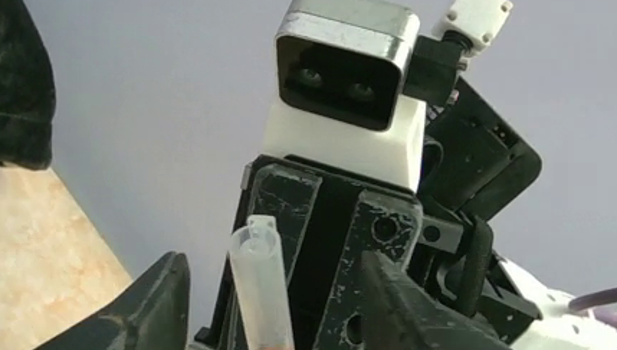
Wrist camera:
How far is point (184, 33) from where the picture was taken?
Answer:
30.3 in
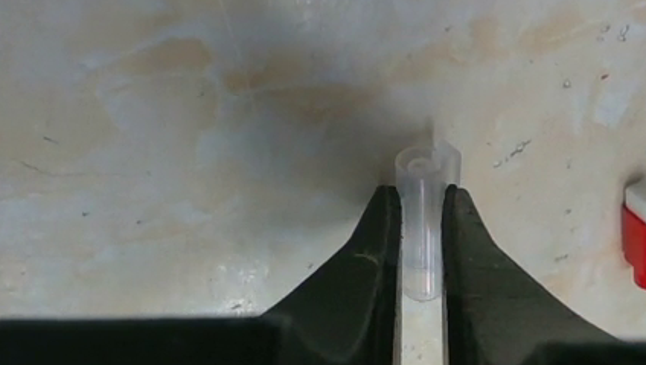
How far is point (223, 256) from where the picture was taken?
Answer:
5.7 in
